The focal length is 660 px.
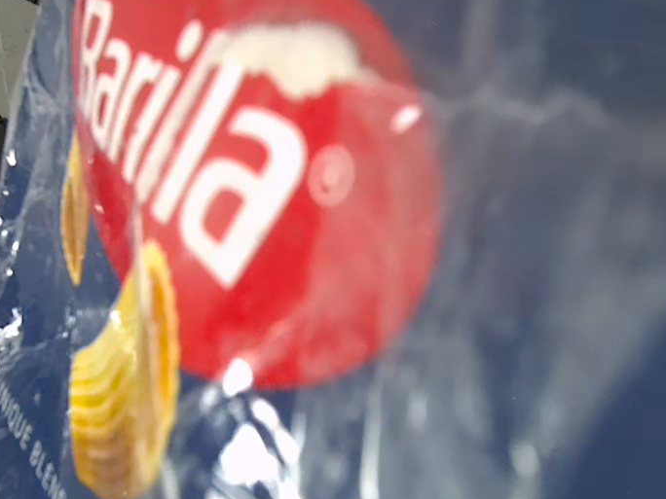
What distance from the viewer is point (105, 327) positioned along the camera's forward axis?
0.085 meters

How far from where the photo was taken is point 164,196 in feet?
0.249

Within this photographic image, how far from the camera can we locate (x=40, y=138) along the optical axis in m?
0.110

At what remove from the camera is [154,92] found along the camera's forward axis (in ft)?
0.257

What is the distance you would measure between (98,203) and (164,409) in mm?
31

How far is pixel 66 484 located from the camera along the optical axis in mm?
85

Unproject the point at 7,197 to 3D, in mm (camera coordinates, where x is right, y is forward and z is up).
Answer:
(-64, 124, 10)

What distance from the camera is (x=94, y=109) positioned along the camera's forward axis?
0.091 m

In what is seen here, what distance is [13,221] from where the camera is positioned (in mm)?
119

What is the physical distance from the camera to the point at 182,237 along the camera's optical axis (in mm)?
73

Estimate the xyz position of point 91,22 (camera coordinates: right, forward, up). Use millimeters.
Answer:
(-36, 94, 32)

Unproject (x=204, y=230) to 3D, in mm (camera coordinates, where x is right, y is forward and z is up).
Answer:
(-14, 71, 2)

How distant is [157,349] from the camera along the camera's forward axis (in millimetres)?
75
